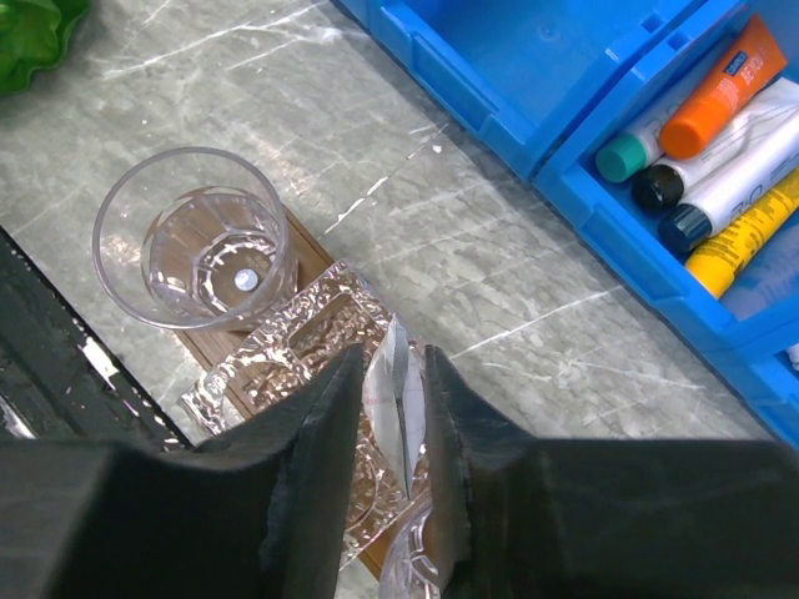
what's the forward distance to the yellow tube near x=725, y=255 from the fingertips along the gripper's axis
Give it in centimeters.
That'd be 14.2 centimeters.
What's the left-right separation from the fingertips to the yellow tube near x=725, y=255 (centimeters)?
Around 20.9 centimeters right.
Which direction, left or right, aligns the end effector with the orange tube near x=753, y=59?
Hmm, right.
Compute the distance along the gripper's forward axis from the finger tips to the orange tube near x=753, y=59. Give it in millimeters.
Close to 260 millimeters.
